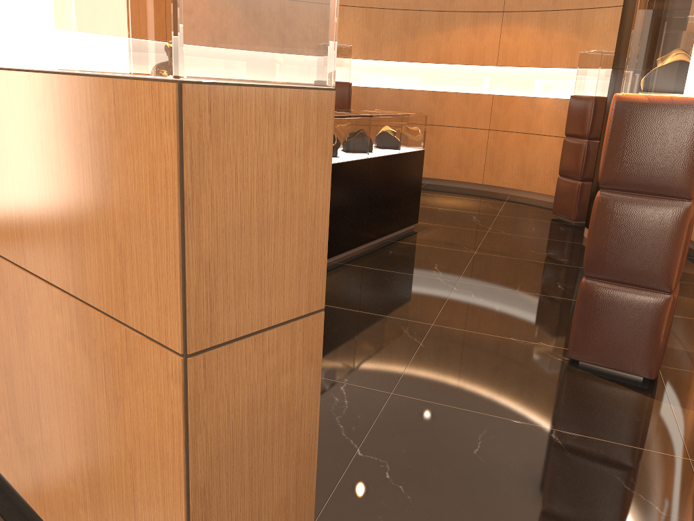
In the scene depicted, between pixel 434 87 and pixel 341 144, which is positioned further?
pixel 434 87

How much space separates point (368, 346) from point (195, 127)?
8.48ft

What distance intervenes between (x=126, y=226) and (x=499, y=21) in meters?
8.64

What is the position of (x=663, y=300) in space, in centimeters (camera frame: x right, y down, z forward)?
(164, 21, 311)

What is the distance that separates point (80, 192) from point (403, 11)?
8677mm

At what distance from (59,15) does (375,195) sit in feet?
14.4

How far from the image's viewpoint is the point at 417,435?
2646 mm

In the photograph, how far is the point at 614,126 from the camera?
10.0 feet

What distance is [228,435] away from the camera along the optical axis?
1.31 m

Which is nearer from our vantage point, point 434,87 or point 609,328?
point 609,328

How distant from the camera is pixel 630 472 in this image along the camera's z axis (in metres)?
2.47

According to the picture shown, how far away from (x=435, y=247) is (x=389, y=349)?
8.22ft

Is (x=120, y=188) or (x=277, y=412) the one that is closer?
(x=120, y=188)

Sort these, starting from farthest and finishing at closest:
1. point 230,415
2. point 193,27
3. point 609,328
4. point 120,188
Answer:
point 609,328 > point 230,415 > point 120,188 > point 193,27

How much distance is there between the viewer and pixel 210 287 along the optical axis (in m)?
1.17

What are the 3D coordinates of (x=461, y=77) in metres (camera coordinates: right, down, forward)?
(1.74, -2.78, 9.13)

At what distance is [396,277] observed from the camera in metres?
4.84

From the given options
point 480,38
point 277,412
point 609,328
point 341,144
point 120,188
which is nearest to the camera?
point 120,188

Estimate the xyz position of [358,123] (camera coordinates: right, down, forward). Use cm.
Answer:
(9, -115, 505)

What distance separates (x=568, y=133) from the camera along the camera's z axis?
24.0 feet

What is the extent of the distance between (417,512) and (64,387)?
1.29 metres

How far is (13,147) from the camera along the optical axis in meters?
1.52

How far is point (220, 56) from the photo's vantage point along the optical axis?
3.54 ft
